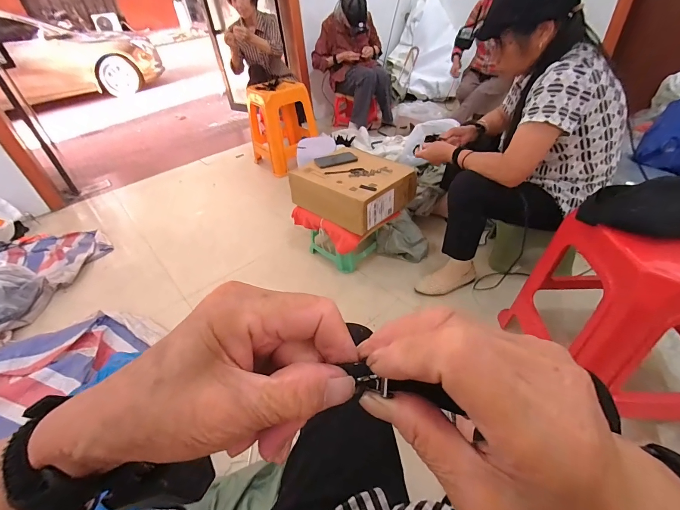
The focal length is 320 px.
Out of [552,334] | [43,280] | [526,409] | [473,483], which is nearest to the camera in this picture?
[526,409]

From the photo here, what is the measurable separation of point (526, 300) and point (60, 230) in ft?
8.328

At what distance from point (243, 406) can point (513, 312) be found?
41.73 inches

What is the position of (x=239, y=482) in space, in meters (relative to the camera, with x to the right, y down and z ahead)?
(-0.234, 0.529, 0.748)

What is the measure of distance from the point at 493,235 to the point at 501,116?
0.469 metres

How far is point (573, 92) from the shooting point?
0.795 m

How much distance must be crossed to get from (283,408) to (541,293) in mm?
1273

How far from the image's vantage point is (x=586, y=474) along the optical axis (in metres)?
0.093

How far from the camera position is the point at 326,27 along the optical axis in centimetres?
237.3

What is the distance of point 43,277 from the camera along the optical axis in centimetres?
138.0

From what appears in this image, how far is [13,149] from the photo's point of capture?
176.4 cm

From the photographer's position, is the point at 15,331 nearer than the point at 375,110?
Yes

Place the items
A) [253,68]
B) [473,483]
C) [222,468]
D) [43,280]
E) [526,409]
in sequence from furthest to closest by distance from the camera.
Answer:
[253,68] > [43,280] > [222,468] > [473,483] > [526,409]

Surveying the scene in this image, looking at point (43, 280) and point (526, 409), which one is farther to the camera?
point (43, 280)

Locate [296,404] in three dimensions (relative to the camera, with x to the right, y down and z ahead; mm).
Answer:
(-17, 59, 128)

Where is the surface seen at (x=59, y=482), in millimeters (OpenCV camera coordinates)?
(-129, 105, 148)

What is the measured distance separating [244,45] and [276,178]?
0.889 meters

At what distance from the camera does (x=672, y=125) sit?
1445mm

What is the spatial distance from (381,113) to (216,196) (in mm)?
1549

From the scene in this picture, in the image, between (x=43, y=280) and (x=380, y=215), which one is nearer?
(x=380, y=215)

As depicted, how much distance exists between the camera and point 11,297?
50.01 inches

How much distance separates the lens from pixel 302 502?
1.367 feet

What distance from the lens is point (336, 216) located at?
1190 mm
